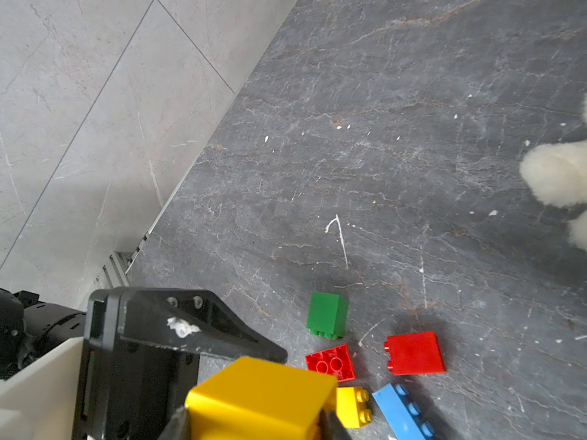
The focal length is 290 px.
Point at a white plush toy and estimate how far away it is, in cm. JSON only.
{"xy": [567, 178], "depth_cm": 20.8}
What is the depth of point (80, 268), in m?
0.66
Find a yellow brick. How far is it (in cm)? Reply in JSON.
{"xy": [352, 397], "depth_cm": 26.7}
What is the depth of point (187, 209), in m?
0.56
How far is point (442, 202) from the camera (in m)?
0.30
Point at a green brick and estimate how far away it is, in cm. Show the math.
Pixel: (329, 305)
Opposite edges: (308, 313), (345, 318)
Apparent size = sqrt((345 - 308)^2 + (318 - 313)^2) = 37 px
True size ≈ 3.9 cm
Distance from the camera = focal length * true size / apparent size = 290 * 3.9 / 37 = 30.6 cm
